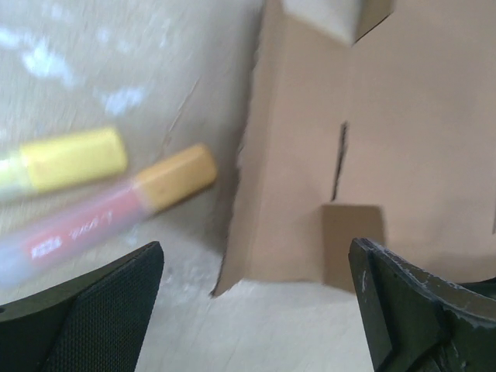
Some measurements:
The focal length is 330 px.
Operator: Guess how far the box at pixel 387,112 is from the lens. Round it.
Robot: 28cm from the camera.
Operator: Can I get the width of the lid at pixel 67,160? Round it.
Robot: 2cm
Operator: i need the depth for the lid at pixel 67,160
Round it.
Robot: The lid at pixel 67,160 sits about 15cm away.
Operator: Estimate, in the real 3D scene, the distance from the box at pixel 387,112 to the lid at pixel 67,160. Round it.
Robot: I'd say 24cm.
